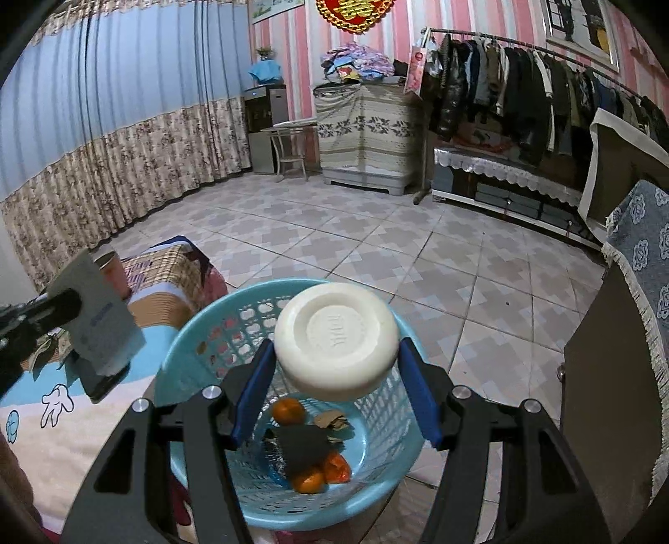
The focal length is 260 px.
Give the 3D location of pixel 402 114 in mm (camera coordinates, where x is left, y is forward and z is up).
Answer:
(-460, 1485, 1101)

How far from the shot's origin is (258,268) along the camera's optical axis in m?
1.193

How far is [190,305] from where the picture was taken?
1.161 feet

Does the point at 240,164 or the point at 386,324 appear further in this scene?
the point at 240,164

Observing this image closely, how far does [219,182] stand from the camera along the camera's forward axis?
261.8cm

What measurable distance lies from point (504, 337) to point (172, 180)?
9.528 feet

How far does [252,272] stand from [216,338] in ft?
3.102

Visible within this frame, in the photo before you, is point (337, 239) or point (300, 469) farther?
point (337, 239)

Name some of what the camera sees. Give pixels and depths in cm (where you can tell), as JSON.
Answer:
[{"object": "mat", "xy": [75, 423]}, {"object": "white lid", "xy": [337, 339], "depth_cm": 11.2}, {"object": "black phone", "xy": [103, 383]}, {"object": "blue basket", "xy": [201, 335], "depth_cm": 24.4}, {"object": "dark flat scrap", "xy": [303, 450], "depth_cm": 27.1}]

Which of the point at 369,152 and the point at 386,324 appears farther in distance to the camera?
the point at 369,152

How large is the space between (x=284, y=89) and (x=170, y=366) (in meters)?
2.924

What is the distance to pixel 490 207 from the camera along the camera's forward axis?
1.543 m

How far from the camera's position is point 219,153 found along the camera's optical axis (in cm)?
242.2

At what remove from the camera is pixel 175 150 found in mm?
2007

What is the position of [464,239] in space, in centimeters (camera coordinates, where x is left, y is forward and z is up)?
(-72.7, 132.1, 19.6)

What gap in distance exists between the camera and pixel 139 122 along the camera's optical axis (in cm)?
153.5

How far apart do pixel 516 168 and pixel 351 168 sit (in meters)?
1.251

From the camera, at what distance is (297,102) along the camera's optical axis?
2290 mm
